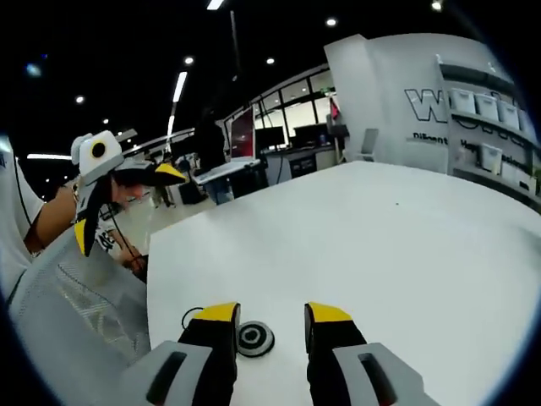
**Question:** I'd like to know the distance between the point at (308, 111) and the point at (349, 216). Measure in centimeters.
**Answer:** 319.7 centimeters.

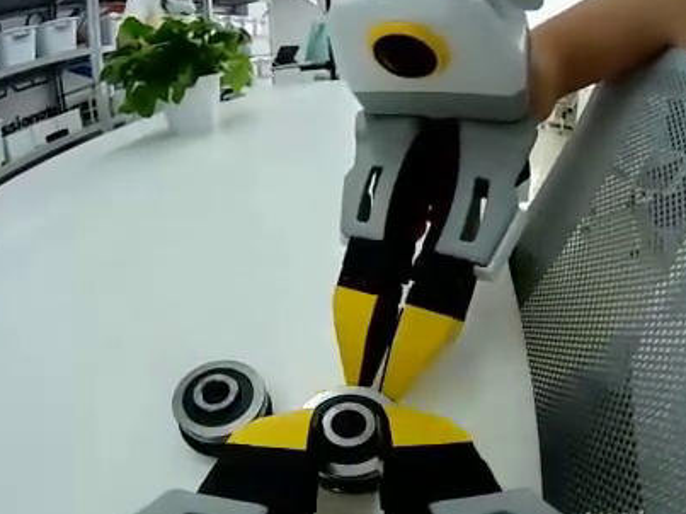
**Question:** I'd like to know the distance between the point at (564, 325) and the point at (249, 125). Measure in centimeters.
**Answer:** 73.1 centimeters.

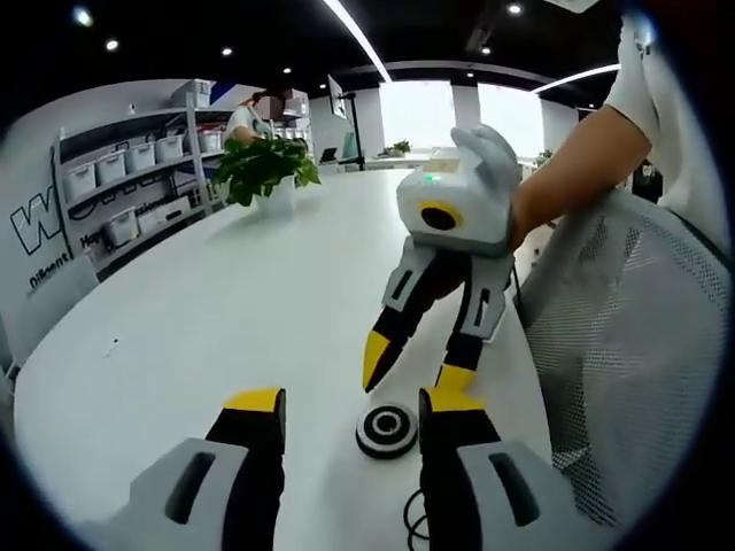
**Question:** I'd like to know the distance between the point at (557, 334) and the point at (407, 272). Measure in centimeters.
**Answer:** 17.6 centimeters.

